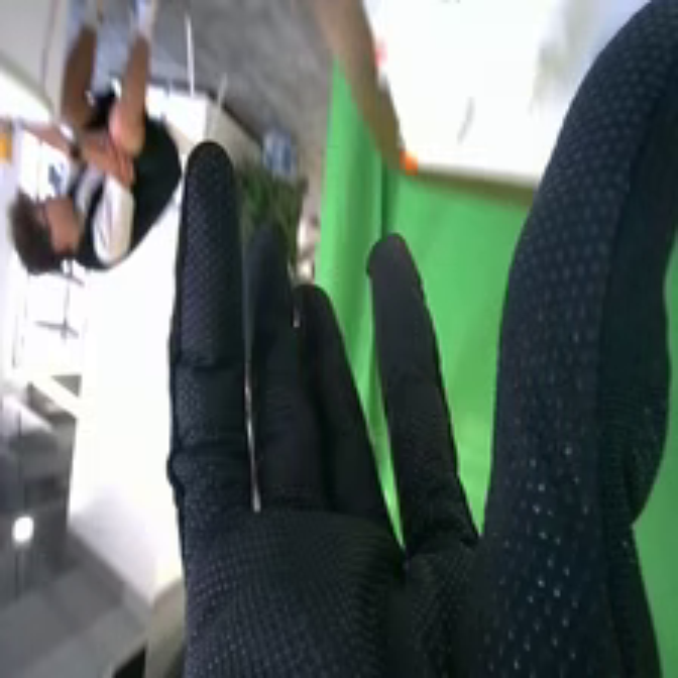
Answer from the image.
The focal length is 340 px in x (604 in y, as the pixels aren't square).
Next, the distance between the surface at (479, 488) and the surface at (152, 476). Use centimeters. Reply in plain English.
242 cm
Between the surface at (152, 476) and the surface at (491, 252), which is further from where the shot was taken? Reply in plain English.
The surface at (152, 476) is further.
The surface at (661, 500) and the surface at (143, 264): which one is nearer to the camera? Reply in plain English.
The surface at (661, 500) is closest.
